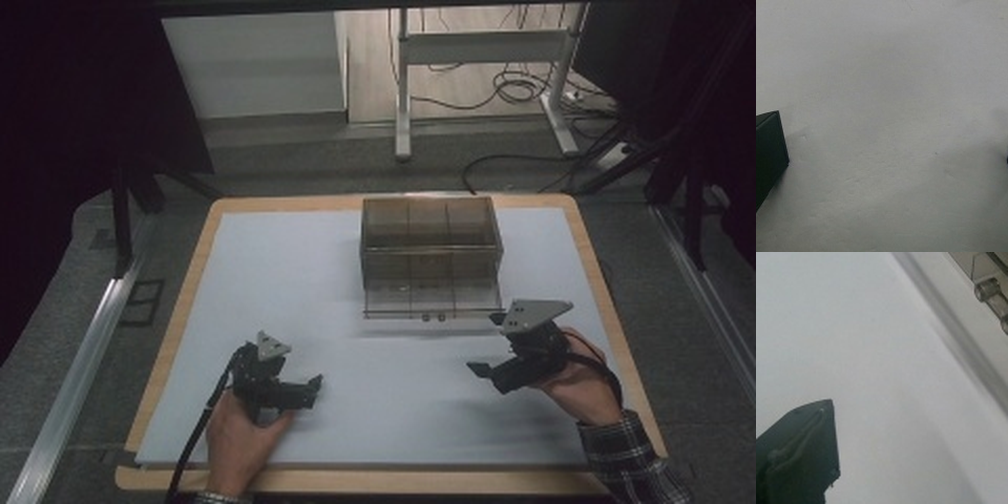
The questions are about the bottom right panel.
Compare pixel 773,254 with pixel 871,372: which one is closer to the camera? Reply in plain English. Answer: That would be pixel 871,372.
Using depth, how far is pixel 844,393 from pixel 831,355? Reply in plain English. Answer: That's roughly 2.8 cm.
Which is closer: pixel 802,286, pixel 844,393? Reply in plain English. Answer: The nearer one is pixel 844,393.
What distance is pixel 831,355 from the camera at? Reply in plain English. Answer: About 20.7 cm.
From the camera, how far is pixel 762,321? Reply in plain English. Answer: I'd say 22.3 cm.
